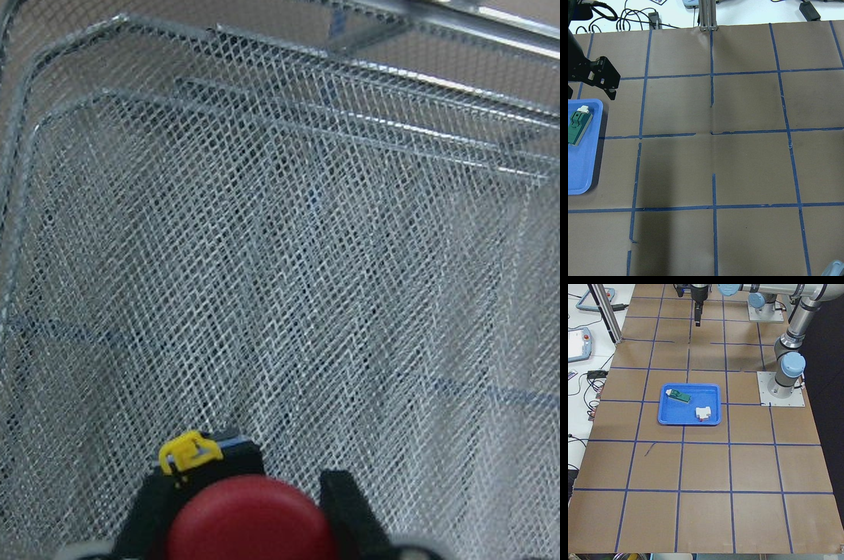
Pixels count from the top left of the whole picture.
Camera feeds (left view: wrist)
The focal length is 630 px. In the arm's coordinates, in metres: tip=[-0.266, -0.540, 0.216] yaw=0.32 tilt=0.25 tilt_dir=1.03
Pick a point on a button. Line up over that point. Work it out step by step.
Button: pixel (251, 547)
Where the gripper would land: (245, 509)
Gap right in the picture ≈ -0.007 m
Gap up in the picture ≈ 0.001 m
Picture right, in the arm's axes = (cos(yaw), sin(yaw)) = (cos(0.32), sin(0.32)) = (0.949, 0.315)
Picture up, in the arm's axes = (-sin(yaw), cos(yaw)) = (-0.315, 0.949)
Move = gap right * picture right + gap up * picture up = -0.007 * (0.949, 0.315) + 0.001 * (-0.315, 0.949) = (-0.007, -0.001) m
New position = tip + move = (-0.266, -0.540) + (-0.007, -0.001) = (-0.273, -0.541) m
Distance to move = sqrt((-0.007)^2 + (-0.001)^2) = 0.007 m
Lined up before the move (within 0.02 m)? 0.007 < 0.02, so yes
